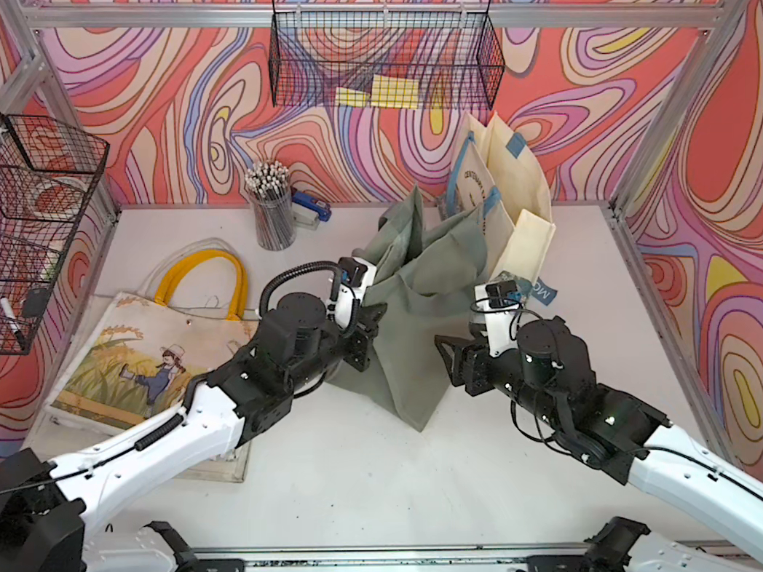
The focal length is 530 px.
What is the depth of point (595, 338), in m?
1.02
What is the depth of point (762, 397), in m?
0.85
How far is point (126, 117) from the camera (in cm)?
108.5
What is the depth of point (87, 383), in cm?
90.2
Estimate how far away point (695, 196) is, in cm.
101.7
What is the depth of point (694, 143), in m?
1.04
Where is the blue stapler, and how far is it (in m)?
(321, 209), 1.189 m
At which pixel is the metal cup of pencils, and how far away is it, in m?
(269, 183), 1.014 m
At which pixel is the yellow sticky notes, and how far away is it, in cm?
(384, 91), 93.4 cm
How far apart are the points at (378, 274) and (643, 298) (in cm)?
67.8
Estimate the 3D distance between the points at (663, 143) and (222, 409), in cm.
104.9
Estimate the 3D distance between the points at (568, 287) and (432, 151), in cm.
40.4
